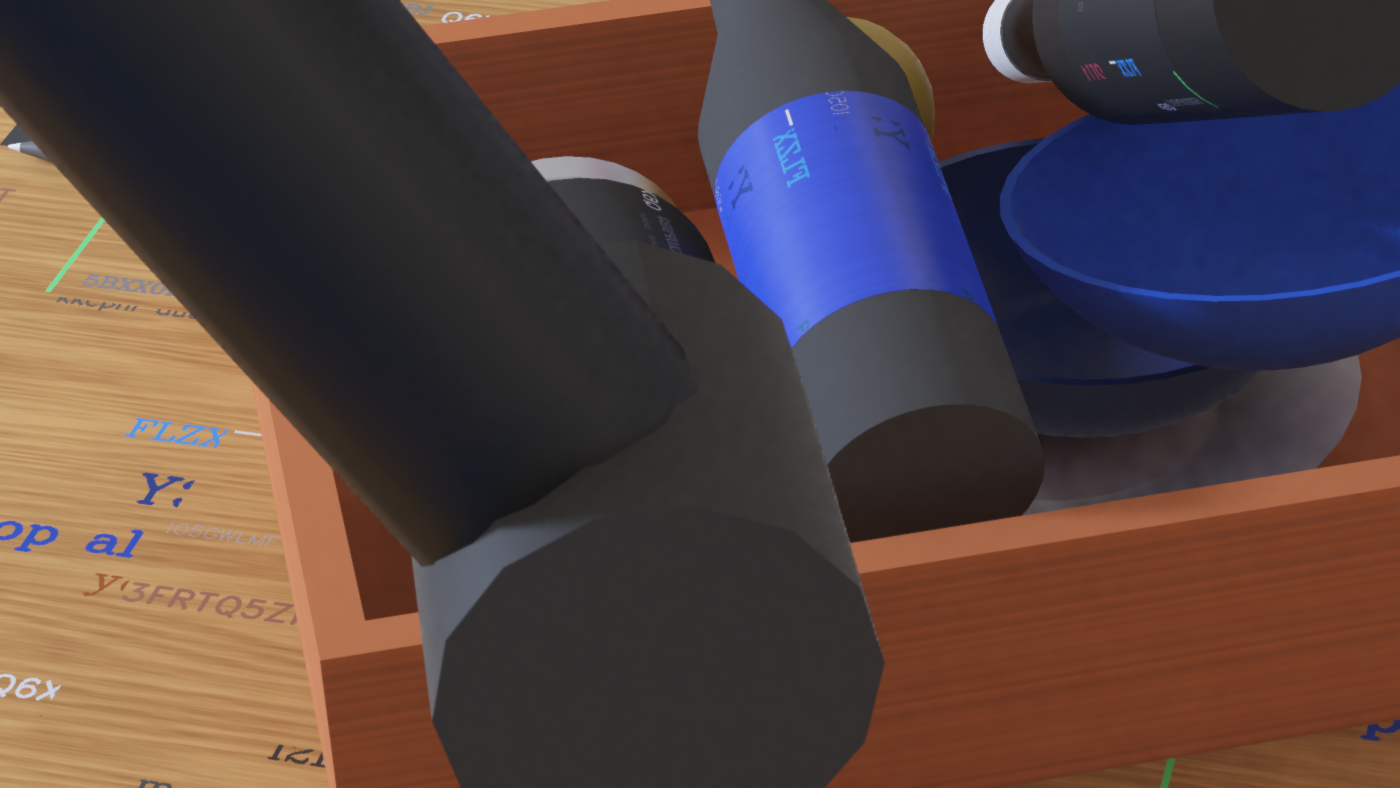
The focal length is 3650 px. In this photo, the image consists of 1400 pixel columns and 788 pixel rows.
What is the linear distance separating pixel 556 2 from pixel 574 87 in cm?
16.4

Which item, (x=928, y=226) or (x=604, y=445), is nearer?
(x=604, y=445)

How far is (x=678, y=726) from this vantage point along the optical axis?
66.7cm

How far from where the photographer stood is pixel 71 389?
1.087m

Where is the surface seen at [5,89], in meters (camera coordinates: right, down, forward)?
(-0.115, -0.050, 0.601)

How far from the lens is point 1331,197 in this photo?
3.404ft

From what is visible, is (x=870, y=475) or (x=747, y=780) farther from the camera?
(x=870, y=475)

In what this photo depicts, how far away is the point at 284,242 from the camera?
613 millimetres

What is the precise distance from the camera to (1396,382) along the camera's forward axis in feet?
3.465

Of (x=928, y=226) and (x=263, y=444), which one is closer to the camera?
(x=928, y=226)

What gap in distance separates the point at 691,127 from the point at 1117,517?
0.949 feet

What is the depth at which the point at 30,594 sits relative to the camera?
3.296 feet

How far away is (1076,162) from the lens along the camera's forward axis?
1034mm

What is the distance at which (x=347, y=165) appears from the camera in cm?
61.1

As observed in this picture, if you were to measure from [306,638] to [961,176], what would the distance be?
0.268 m

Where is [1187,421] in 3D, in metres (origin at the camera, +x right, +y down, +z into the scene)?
(0.139, 0.008, 1.037)

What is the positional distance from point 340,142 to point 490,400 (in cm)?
5.7
